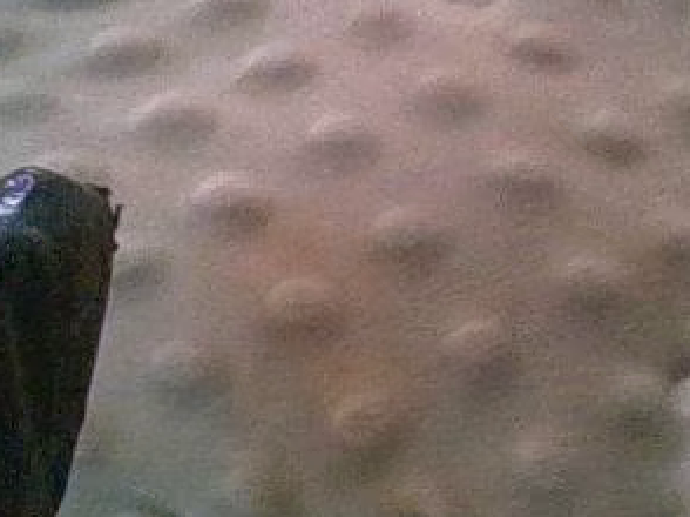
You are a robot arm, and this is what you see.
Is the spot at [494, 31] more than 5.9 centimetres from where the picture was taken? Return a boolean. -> True
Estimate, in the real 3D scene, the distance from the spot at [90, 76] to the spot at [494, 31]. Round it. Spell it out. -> Six centimetres.
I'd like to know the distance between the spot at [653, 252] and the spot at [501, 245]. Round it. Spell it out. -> Two centimetres.
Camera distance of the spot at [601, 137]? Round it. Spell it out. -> Thirteen centimetres.
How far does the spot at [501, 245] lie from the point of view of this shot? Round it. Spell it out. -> Twelve centimetres.
